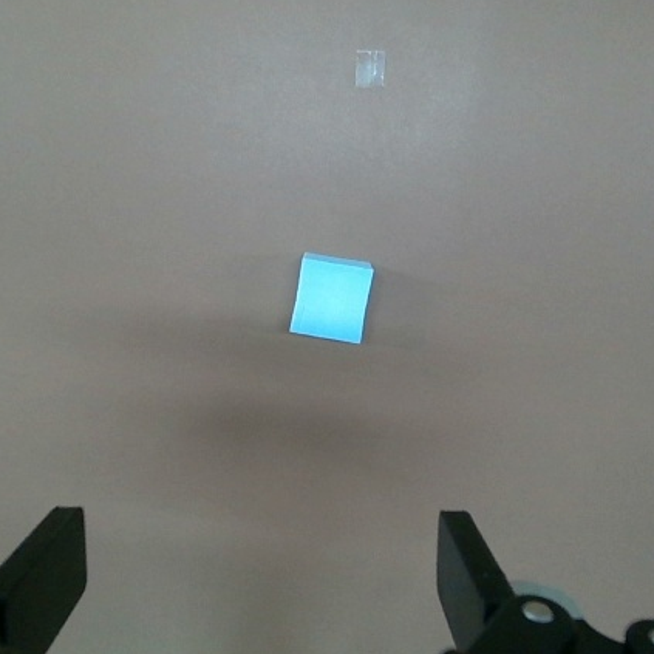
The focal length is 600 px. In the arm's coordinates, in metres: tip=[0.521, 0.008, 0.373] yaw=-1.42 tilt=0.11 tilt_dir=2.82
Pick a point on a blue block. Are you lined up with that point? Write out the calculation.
Blue block: pixel (333, 288)
Going straight down, the gripper lands at: (309, 296)
Gap right in the image ≈ 0.020 m
Gap up in the image ≈ 0.006 m
Image right, in the arm's axes = (cos(yaw), sin(yaw)) = (cos(-1.42), sin(-1.42)) = (0.150, -0.989)
Image up, in the arm's axes = (-sin(yaw), cos(yaw)) = (0.989, 0.150)
Move = gap right · image right + gap up · image up = 0.020 · (0.150, -0.989) + 0.006 · (0.989, 0.150) = (0.009, -0.019) m
Target = tip + move = (0.521, 0.008) + (0.009, -0.019) = (0.530, -0.011) m
Distance to move = √(0.009² + (-0.019)²) = 0.021 m
Lined up (within 0.02 m)? 0.021 ≥ 0.02, so no
